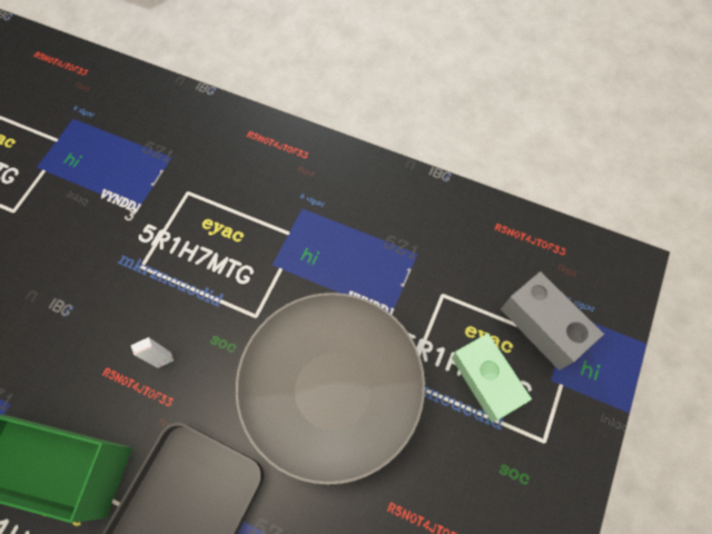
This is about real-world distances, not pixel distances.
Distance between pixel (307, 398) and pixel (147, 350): 145 mm
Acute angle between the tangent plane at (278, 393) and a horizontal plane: 25 deg
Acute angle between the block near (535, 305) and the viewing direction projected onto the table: 37 deg
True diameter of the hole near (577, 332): 19 mm
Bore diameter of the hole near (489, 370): 17 mm
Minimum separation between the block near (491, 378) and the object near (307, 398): 38 mm
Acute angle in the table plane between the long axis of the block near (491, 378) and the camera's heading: 27 deg
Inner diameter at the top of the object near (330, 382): 154 mm
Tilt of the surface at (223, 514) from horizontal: 0 deg
